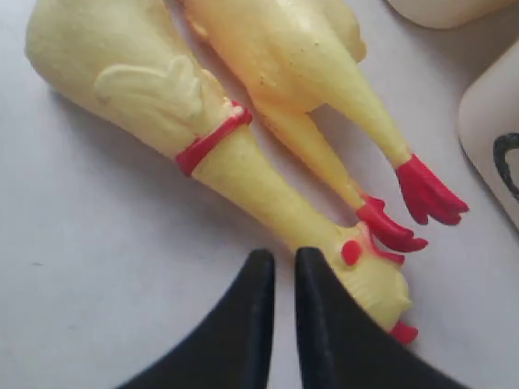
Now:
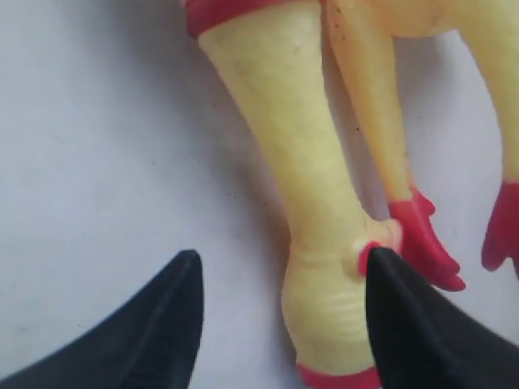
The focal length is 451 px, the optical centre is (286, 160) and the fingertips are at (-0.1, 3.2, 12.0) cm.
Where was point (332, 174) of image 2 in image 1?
[300, 212]
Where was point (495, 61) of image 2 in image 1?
[348, 110]
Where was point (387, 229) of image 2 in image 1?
[357, 229]
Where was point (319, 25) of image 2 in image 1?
[254, 134]
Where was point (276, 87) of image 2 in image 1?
[244, 180]
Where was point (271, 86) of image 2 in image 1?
[242, 181]
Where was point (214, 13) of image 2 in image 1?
[191, 161]
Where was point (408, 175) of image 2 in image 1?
[356, 189]
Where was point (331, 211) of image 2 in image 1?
[312, 234]
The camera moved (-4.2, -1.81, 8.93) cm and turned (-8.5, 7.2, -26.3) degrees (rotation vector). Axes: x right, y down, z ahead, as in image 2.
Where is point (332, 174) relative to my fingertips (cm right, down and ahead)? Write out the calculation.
Match in image 1: (300, 212)
Lens distortion: small
With the camera's turn undone = (300, 212) rotated by (8.5, -7.2, 26.3) degrees = (236, 135)
Shift in x = 236 - 332 = -96 px
Pixels from centre = 236 - 286 = -50 px
Depth = (focal length * move right - pixels from centre * move ahead) / shift = (451 * (-4.2) - (-50) * 8.93) / (-96) = (-1894.2 - (-446.5)) / (-96) = -1447.7 / (-96) = 15.1 cm
Right of the camera = (x - centre x) * depth / focal length = (332 - 286) * 15.1 / 451 = 1.5 cm
Down from the camera = (y - centre y) * depth / focal length = (174 - 160) * 15.1 / 451 = 0.5 cm
From the fingertips = (right, down, depth) - fingertips = (1.5, 0.5, 15.1) - (-0.1, 3.2, 12.0) = (1.6, -2.7, 3.1) cm
Between the fingers? no
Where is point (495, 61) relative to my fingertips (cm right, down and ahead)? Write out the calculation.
Match in image 1: (348, 110)
Lens distortion: small
With the camera's turn undone = (348, 110) rotated by (8.5, -7.2, 26.3) degrees = (325, 65)
Shift in x = 325 - 495 = -170 px
Pixels from centre = 325 - 286 = 39 px
Depth = (focal length * move right - pixels from centre * move ahead) / shift = (451 * (-4.2) - 39 * 8.93) / (-170) = (-1894.2 - 348.27) / (-170) = -2242.47 / (-170) = 13.2 cm
Right of the camera = (x - centre x) * depth / focal length = (495 - 286) * 13.2 / 451 = 6.1 cm
Down from the camera = (y - centre y) * depth / focal length = (61 - 160) * 13.2 / 451 = -2.9 cm
From the fingertips = (right, down, depth) - fingertips = (6.1, -2.9, 13.2) - (-0.1, 3.2, 12.0) = (6.2, -6.1, 1.2) cm
Between the fingers? no
